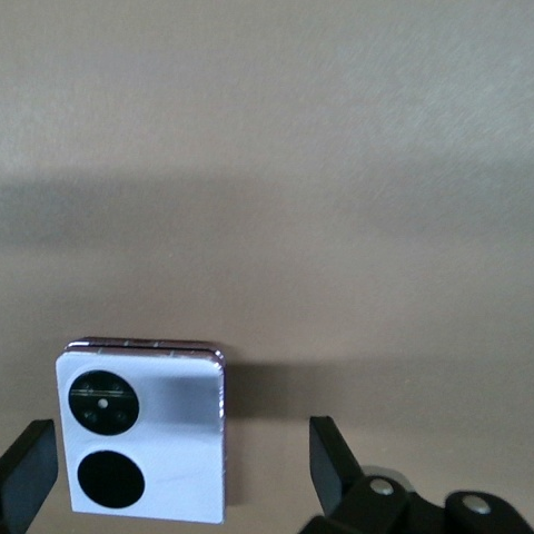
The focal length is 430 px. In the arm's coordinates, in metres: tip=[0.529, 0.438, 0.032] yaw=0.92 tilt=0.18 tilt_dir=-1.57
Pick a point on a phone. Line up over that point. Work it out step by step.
Phone: at (140, 401)
Where the gripper would land: (192, 400)
Gap right in the picture ≈ -0.023 m
Gap up in the picture ≈ -0.001 m
Picture right, in the arm's axes = (cos(yaw), sin(yaw)) = (cos(0.92), sin(0.92)) = (0.606, 0.796)
Picture up, in the arm's axes = (-sin(yaw), cos(yaw)) = (-0.796, 0.606)
Move = gap right × picture right + gap up × picture up = -0.023 × (0.606, 0.796) + (-0.001) × (-0.796, 0.606) = (-0.013, -0.019) m
Goal = tip + move = (0.529, 0.438) + (-0.013, -0.019) = (0.516, 0.419) m
Length of the move = √((-0.013)² + (-0.019)²) = 0.023 m
Already lined up (within 0.02 m)? 0.023 ≥ 0.02, so no
